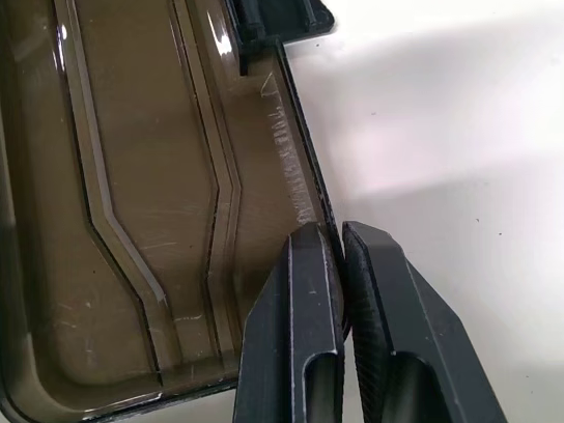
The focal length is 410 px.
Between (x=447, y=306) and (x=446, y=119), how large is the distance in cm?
7.0

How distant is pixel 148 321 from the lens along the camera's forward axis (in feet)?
0.314

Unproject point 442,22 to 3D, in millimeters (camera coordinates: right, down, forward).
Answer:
(50, -59, 128)

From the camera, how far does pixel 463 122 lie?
0.120 m

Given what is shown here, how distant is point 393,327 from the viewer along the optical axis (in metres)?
0.064

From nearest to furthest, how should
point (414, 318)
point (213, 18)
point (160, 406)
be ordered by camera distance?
1. point (414, 318)
2. point (160, 406)
3. point (213, 18)

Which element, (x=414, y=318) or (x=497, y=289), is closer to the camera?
(x=414, y=318)

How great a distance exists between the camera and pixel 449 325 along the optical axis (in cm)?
6.6

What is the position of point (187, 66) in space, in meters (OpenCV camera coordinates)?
(-0.026, -0.039, 0.111)

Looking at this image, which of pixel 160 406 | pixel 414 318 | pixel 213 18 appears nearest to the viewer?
pixel 414 318

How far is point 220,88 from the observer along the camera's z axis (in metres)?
0.110

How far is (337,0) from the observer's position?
12.6 centimetres

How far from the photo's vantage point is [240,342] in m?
0.095

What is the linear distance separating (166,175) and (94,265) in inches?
1.11

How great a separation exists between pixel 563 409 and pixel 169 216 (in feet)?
0.357

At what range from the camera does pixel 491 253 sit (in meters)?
0.110

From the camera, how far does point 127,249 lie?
9.9 centimetres

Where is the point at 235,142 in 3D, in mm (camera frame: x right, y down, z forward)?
(-12, -18, 107)

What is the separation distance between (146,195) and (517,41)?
12.1cm

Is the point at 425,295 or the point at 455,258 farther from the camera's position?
the point at 455,258

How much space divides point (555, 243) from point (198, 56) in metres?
0.110

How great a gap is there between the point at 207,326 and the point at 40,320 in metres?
0.039

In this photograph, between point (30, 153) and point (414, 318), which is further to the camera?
point (30, 153)
